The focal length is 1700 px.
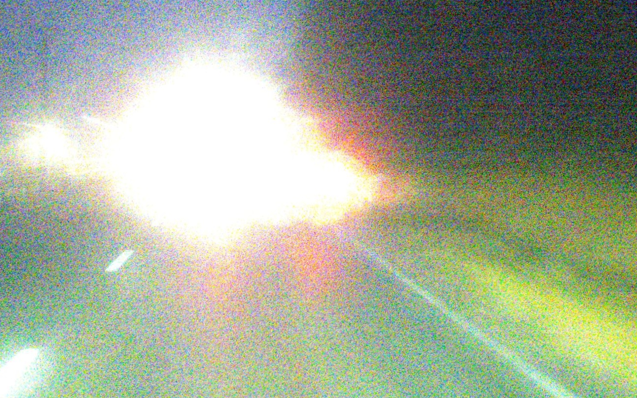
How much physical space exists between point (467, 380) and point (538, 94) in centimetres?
3122

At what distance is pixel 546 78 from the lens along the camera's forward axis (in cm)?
4228

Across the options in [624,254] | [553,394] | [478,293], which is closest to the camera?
[553,394]

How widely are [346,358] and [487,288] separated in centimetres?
506

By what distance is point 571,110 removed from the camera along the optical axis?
129ft

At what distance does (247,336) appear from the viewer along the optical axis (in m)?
13.4

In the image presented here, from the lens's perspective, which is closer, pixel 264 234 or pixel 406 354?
pixel 406 354

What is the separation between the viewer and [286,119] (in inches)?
1165

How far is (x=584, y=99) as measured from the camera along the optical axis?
39165 millimetres

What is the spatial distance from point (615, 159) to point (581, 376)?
64.3 feet

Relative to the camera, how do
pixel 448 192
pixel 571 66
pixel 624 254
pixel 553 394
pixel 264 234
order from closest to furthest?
1. pixel 553 394
2. pixel 624 254
3. pixel 264 234
4. pixel 448 192
5. pixel 571 66

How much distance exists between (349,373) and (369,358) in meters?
0.87

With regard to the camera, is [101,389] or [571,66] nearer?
[101,389]

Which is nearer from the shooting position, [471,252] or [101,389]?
[101,389]

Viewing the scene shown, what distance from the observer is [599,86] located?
34.0 metres

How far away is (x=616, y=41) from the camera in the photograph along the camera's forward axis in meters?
33.4

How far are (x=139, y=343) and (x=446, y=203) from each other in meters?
22.1

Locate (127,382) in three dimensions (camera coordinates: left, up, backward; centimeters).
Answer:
(122, -117, -1089)

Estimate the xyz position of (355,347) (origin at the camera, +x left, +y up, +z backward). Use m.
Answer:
(-0.29, -1.13, -13.14)

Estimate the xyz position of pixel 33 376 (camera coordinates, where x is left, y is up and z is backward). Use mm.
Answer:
(1886, -1167, -11210)

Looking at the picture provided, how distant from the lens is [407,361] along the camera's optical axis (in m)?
12.5

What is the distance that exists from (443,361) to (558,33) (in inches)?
1183

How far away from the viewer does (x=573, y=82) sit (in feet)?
130
